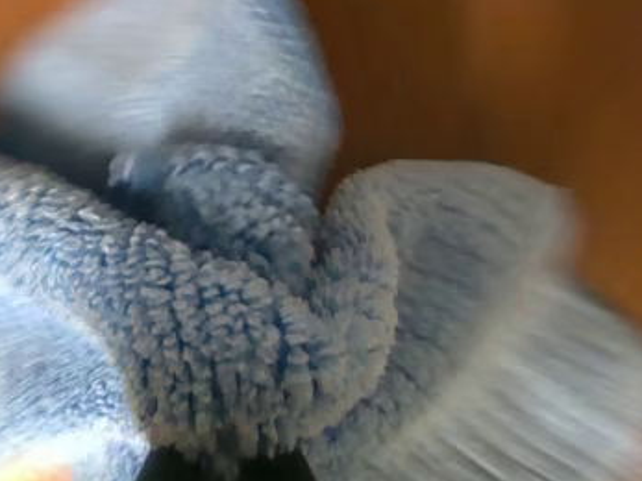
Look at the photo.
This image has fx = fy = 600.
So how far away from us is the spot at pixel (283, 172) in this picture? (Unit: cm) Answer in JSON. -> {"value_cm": 16.8}
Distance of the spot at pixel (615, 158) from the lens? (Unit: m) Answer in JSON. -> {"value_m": 0.197}
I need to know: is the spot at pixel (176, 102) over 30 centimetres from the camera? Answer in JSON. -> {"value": false}
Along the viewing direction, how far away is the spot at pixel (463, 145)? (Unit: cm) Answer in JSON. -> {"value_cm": 18.8}
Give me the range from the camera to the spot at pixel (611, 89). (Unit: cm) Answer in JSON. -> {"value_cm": 19.3}
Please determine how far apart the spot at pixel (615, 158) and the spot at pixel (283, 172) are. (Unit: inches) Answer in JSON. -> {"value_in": 4.0}
